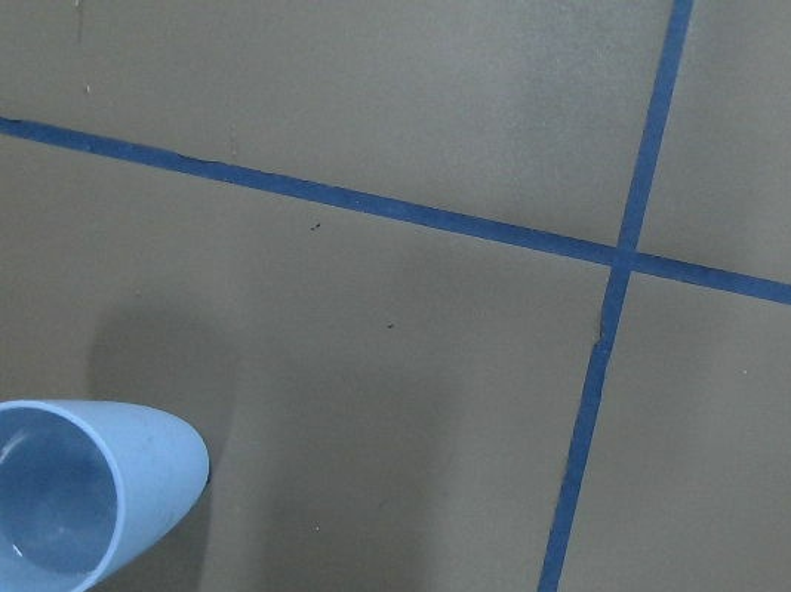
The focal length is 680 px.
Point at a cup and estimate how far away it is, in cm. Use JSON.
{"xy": [91, 502], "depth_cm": 33.8}
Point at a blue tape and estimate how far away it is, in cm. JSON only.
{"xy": [538, 240], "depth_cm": 35.4}
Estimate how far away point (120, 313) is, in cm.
36.2
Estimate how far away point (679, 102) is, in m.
0.35
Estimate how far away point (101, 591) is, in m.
0.36
